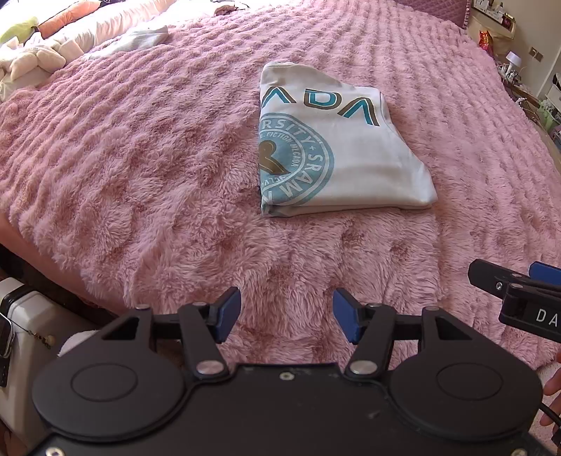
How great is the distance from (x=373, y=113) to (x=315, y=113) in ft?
0.344

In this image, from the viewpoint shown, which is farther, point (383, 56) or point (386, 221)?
point (383, 56)

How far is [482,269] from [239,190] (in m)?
0.274

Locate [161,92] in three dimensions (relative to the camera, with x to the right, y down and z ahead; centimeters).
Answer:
(-25.9, -27.5, 43.5)

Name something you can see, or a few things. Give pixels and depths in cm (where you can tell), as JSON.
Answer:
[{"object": "white case", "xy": [21, 316]}, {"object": "grey garment", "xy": [140, 37], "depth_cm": 63.2}, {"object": "fluffy pink bedspread", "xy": [140, 147], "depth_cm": 34.7}]

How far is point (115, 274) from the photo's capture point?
251 mm

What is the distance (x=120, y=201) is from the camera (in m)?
0.301

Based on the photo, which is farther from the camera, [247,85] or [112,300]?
[247,85]

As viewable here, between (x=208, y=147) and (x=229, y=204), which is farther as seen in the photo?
(x=208, y=147)

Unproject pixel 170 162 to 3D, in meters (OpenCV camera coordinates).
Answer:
(-0.168, -0.094, 0.340)

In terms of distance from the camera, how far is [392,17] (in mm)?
1117

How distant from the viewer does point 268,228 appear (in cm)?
30.4

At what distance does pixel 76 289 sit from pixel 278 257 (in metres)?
0.278

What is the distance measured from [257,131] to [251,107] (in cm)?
5.9

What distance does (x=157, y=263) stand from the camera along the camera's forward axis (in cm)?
25.6

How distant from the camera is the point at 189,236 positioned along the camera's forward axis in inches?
11.05

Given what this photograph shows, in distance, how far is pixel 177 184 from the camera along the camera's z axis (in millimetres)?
329

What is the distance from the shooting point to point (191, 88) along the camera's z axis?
453mm
